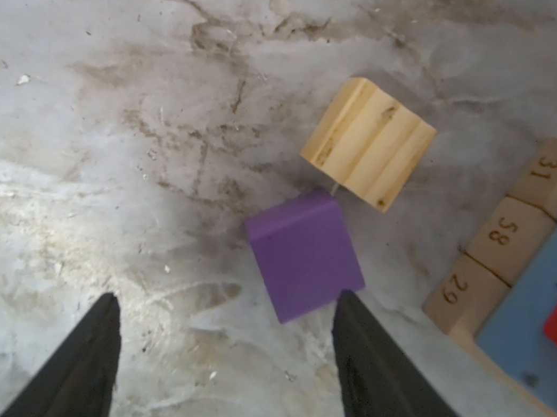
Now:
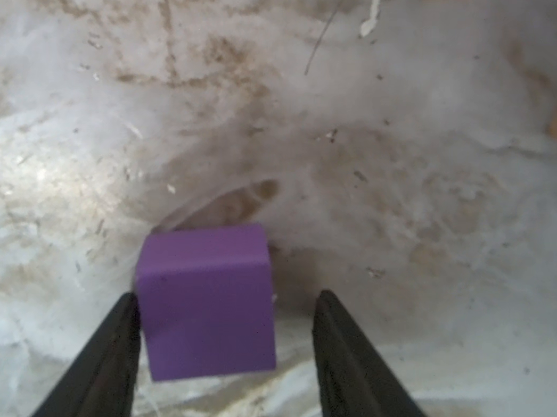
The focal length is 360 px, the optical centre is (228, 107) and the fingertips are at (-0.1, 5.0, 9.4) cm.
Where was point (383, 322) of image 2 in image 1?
out of view
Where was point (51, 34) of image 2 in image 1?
[126, 141]
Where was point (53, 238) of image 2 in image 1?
[69, 278]
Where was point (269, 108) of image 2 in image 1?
[250, 235]
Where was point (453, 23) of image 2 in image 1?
[378, 219]
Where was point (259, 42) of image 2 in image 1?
[256, 190]
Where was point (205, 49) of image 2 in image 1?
[221, 183]
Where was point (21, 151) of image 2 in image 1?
[73, 209]
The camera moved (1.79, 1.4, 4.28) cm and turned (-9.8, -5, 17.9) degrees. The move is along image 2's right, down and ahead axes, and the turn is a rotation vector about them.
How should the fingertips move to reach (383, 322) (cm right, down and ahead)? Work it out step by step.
Same point in image 1: out of view, so can't triangulate
Estimated depth ≈ 10.0 cm
Right of the camera ≈ 4.3 cm
Down from the camera ≈ 5.6 cm
Offset = (right, down, depth) - fingertips = (4.3, 5.6, 10.0) - (-0.1, 5.0, 9.4) = (4.4, 0.6, 0.6) cm
Between the fingers? maybe
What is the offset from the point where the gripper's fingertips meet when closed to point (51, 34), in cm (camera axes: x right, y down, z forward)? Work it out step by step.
Same point in image 1: (126, 141)
Lens distortion: small
Corrected for the turn = (126, 141) rotated by (9.8, 5, -17.9) degrees = (165, 104)
Parallax in x = 165 - 51 = 114 px
Pixels from centre = 165 - 228 = -63 px
Depth = (focal length · move right - pixels from centre · move ahead) / parallax = (360 · 1.79 - (-63) · 4.28) / 114 = (644.4 - (-269.64)) / 114 = 914.04 / 114 = 8.0 cm
Right of the camera = (x - centre x) · depth / focal length = (51 - 228) · 8.0 / 360 = -3.9 cm
Down from the camera = (y - centre y) · depth / focal length = (34 - 107) · 8.0 / 360 = -1.6 cm
Offset = (right, down, depth) - fingertips = (-3.9, -1.6, 8.0) - (-0.1, 5.0, 9.4) = (-3.8, -6.6, -1.4) cm
Between the fingers? no
